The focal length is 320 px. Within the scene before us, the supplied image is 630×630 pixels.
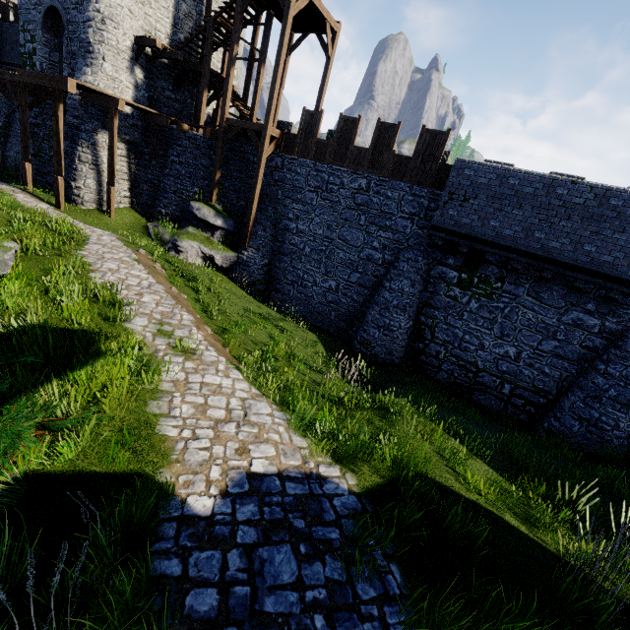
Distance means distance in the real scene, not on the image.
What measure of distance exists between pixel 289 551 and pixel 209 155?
1916cm

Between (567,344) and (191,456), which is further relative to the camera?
(567,344)

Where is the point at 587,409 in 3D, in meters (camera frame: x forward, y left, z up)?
(10.60, -9.16, -3.20)

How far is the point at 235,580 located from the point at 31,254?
10.8 meters

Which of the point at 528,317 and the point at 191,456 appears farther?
the point at 528,317

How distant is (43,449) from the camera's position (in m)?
3.79

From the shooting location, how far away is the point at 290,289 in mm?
17656

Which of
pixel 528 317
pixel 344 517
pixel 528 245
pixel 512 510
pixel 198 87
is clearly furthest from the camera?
pixel 198 87

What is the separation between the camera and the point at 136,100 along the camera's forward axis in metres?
18.4

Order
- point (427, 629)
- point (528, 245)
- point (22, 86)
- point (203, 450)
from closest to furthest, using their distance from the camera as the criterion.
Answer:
point (427, 629), point (203, 450), point (528, 245), point (22, 86)

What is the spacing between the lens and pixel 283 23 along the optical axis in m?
13.8

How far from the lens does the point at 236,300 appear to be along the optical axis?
14664 millimetres

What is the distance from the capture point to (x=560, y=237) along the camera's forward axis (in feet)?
35.8

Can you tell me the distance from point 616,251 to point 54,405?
589 inches

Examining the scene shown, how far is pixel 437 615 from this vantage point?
337 centimetres

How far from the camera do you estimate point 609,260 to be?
408 inches

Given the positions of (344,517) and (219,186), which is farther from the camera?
(219,186)

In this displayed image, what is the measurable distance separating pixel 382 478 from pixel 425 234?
1103 cm

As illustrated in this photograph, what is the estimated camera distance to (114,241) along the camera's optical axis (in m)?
12.9

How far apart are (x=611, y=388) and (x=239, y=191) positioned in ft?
60.7

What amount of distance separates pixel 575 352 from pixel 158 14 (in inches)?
1075

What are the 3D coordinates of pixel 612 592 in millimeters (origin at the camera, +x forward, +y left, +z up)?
(4348, -4110, -3825)

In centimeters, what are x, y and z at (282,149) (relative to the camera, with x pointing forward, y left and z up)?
(1628, 170, 857)
